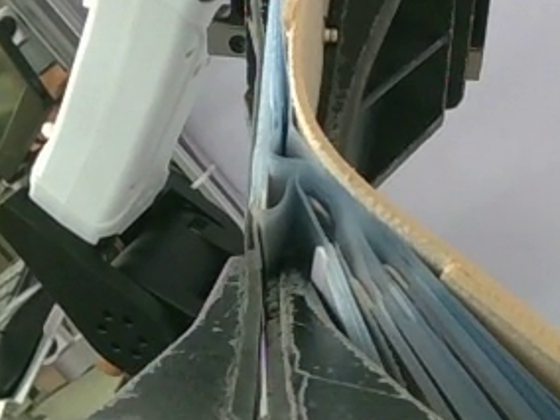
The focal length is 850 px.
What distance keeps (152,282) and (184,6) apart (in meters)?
0.165

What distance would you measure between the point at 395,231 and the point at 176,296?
0.351 m

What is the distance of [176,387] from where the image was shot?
0.290 ft

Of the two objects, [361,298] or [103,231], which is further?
[103,231]

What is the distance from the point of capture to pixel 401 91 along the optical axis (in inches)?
8.68

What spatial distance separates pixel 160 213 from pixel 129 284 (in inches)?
2.04

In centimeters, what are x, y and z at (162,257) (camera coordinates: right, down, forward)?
(-6.4, 2.6, 46.8)

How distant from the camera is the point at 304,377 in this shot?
0.298 feet

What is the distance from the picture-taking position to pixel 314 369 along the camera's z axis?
0.306 feet

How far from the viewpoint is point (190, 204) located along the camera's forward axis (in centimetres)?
49.5

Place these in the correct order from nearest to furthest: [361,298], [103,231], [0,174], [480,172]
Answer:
[361,298] < [103,231] < [480,172] < [0,174]

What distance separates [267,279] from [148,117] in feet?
0.929

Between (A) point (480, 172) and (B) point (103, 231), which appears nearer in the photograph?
(B) point (103, 231)

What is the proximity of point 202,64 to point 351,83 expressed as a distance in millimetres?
216

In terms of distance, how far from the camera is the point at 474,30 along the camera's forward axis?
0.752 feet

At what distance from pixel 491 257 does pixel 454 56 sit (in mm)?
558

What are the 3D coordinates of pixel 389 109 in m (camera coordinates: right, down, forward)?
(0.028, -0.026, 0.220)

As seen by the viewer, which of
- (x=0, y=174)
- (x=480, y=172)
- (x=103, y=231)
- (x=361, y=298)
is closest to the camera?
(x=361, y=298)

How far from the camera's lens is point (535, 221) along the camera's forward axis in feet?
2.385

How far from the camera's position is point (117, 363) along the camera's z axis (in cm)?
47.3

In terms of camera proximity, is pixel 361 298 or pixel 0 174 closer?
pixel 361 298

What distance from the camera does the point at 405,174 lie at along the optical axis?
75.1cm

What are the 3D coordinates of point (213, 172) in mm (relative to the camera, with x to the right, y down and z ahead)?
(-62, -36, 805)
